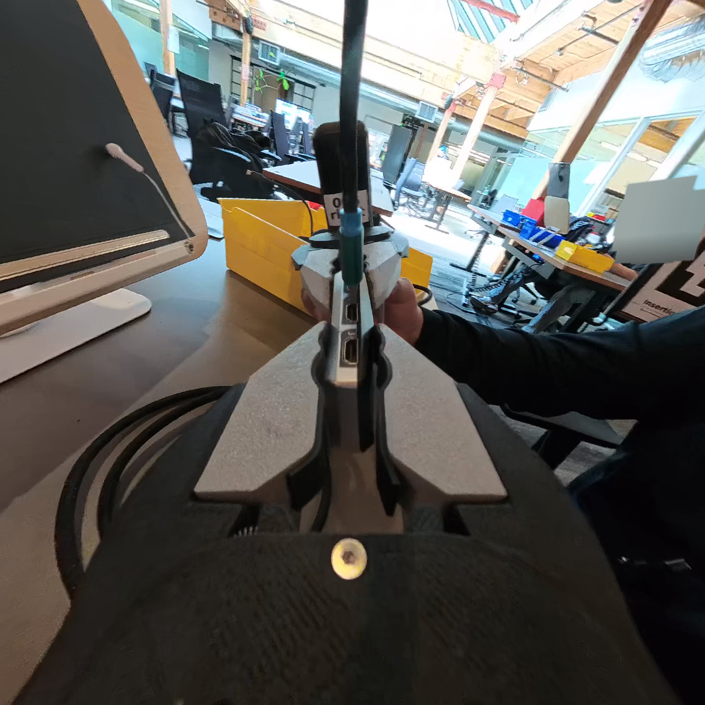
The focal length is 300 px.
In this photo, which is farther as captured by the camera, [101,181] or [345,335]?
[101,181]

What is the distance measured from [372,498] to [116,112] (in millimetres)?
397

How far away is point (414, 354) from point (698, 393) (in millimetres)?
413

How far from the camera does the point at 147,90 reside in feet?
0.964

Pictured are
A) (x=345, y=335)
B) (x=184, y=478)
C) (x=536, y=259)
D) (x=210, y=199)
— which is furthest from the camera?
(x=536, y=259)

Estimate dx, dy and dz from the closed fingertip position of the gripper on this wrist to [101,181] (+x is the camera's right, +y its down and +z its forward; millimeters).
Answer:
(-202, -124, 86)

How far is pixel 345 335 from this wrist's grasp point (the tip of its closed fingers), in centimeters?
3.2

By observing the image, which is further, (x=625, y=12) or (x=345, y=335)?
(x=625, y=12)

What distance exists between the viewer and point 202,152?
176.6cm

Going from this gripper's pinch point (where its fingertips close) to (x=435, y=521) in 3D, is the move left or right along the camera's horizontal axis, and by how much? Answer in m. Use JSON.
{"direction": "right", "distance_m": 0.017}

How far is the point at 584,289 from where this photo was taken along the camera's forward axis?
2092 mm

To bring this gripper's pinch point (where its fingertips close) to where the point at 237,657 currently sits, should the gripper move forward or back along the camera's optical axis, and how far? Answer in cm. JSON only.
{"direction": "back", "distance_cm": 11.3}

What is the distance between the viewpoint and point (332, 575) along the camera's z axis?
4.8 centimetres

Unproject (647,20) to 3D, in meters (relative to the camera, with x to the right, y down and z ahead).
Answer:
(2.868, -3.228, 2.875)

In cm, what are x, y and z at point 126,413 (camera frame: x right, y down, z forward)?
(-18.0, 4.8, 23.5)

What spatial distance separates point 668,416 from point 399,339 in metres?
0.420

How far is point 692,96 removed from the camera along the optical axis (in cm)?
345.1

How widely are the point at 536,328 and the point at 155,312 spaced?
8.967ft

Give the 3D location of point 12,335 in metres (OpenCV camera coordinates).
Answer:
(-0.299, -0.015, 0.260)

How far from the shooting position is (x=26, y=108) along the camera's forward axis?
0.198 metres

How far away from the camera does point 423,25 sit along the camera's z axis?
194.01 inches

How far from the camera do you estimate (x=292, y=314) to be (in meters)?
0.429

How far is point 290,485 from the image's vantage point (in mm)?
68

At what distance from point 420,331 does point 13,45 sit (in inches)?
14.98

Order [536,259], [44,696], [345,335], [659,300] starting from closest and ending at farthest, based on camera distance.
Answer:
[44,696]
[345,335]
[659,300]
[536,259]

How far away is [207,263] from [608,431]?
0.737 meters

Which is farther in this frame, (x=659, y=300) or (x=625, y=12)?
(x=625, y=12)
